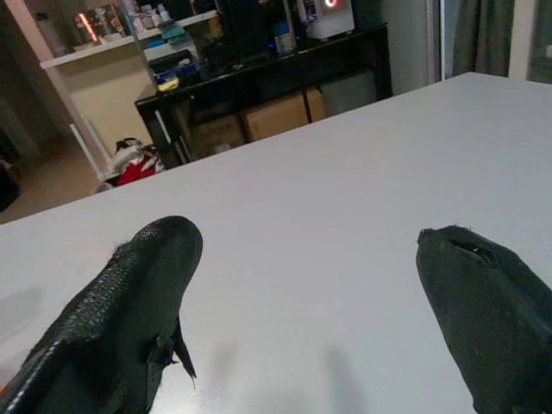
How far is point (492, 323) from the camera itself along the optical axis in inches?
2.79

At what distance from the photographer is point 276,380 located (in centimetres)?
25.3

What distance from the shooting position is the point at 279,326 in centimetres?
29.2

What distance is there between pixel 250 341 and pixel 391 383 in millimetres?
113

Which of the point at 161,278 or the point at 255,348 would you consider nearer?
the point at 161,278

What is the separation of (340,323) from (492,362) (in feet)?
0.713

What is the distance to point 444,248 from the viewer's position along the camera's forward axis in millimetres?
89

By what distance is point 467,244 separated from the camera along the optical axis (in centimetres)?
8.2

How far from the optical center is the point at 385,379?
9.14 inches

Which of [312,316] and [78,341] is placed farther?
[312,316]

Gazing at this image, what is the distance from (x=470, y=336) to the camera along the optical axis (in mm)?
78

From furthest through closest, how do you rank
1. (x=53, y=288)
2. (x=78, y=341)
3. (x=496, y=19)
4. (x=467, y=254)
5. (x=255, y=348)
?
1. (x=496, y=19)
2. (x=53, y=288)
3. (x=255, y=348)
4. (x=467, y=254)
5. (x=78, y=341)

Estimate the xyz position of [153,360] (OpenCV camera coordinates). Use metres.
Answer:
(-0.025, 0.031, 0.071)

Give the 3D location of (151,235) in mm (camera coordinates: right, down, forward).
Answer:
(-31, 7, 85)

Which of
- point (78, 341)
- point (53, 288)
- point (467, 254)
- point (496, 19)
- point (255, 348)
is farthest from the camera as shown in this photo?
point (496, 19)

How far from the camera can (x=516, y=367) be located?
0.213 ft

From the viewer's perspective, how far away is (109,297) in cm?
6.4

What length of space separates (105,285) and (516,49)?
3.939ft

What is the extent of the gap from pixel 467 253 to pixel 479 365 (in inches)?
0.95

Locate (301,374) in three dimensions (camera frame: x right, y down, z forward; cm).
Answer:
(1.6, 11.9, 25.1)

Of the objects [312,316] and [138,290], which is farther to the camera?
[312,316]

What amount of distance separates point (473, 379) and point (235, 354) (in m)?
0.230
